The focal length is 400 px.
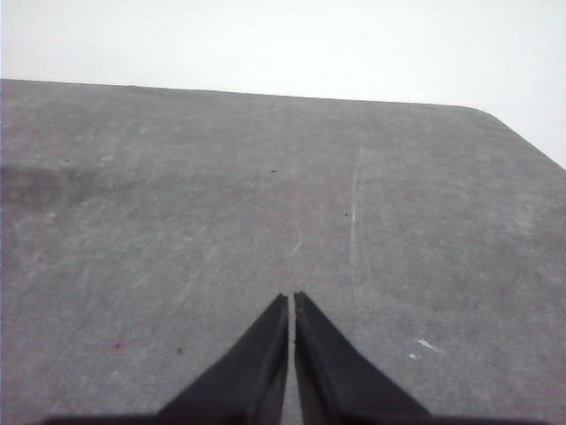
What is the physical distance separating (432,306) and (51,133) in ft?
1.571

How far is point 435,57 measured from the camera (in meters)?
0.665

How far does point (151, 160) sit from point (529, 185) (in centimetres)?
43.7

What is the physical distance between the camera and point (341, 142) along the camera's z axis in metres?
0.541

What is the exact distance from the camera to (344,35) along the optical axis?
2.125ft

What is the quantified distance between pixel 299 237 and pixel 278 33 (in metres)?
0.427

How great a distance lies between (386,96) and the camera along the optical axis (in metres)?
0.705

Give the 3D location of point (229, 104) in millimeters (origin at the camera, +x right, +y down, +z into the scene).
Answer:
(-98, -172, 643)

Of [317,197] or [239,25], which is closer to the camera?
[317,197]

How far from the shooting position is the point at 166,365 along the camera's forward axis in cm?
23.6

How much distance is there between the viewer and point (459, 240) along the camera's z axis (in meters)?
0.366

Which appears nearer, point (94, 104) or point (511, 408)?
point (511, 408)

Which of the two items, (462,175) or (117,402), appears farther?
(462,175)

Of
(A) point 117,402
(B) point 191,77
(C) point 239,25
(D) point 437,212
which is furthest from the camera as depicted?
(B) point 191,77

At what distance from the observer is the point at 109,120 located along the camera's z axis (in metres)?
0.546

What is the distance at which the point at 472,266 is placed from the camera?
13.16 inches

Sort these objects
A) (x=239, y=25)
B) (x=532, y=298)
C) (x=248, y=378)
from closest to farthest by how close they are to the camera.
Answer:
(x=248, y=378), (x=532, y=298), (x=239, y=25)

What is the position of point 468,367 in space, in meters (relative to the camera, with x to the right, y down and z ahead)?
(0.110, 0.097, 0.250)

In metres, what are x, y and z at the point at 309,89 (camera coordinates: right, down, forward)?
(0.032, -0.211, 0.697)

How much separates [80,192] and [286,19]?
0.424 m

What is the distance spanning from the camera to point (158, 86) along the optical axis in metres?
0.687

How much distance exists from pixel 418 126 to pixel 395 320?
420 mm

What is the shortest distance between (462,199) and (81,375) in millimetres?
380
